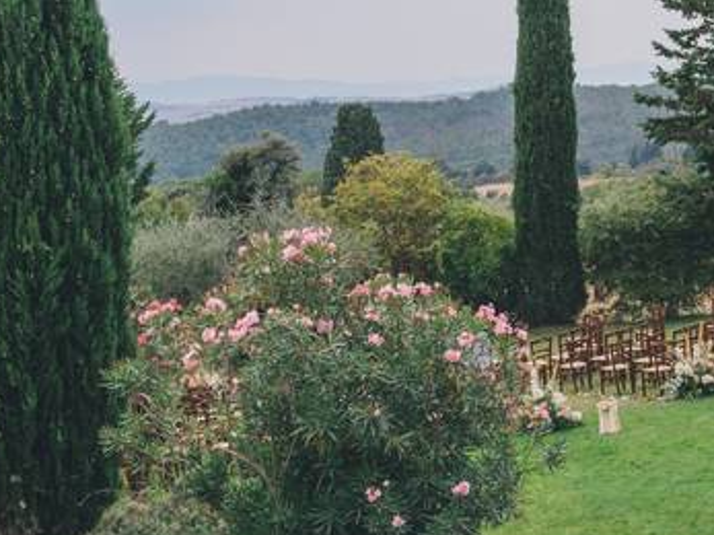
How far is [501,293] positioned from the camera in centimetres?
2877

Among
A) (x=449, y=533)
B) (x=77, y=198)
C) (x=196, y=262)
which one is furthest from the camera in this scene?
(x=196, y=262)

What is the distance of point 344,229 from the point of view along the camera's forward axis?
28019 millimetres

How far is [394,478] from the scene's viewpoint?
908 centimetres

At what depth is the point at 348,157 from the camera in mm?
42734

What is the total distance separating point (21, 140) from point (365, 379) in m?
5.24

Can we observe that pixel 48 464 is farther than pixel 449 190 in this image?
No

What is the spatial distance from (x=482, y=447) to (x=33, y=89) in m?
5.88

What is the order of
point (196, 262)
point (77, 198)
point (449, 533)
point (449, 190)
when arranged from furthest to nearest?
point (449, 190), point (196, 262), point (77, 198), point (449, 533)

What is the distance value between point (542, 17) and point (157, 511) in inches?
741

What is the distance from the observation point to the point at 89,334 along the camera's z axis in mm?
12857

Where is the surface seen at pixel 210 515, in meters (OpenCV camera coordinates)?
(-1.03, 1.79, 9.96)

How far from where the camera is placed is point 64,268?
12.7m

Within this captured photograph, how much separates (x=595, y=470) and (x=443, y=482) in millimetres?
5683

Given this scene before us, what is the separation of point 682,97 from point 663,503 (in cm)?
1707

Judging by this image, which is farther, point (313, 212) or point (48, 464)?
point (313, 212)

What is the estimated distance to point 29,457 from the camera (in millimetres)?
12895

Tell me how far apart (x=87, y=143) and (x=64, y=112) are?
36 cm

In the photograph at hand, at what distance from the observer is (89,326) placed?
12857mm

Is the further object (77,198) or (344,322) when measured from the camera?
(77,198)

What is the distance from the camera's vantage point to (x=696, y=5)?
2781cm

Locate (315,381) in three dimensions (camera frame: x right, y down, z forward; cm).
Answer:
(-25, 74, 882)

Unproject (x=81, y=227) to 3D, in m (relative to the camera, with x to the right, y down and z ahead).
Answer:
(-2.53, -0.41, 12.66)
